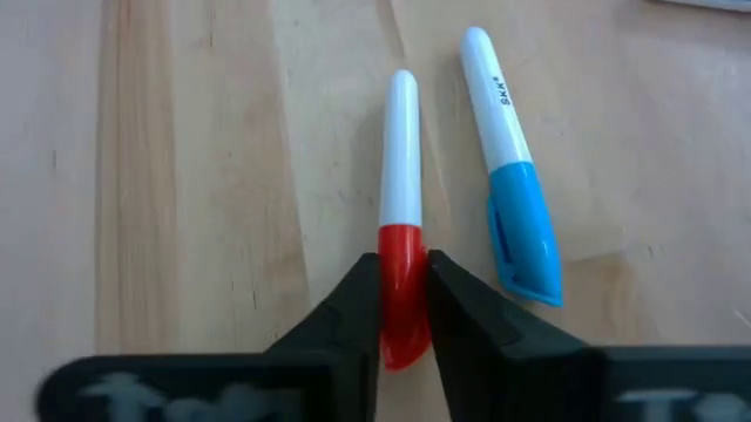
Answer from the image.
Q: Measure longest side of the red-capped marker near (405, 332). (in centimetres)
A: 7.6
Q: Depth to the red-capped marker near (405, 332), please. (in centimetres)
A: 8.6
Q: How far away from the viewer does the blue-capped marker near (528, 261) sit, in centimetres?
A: 8.4
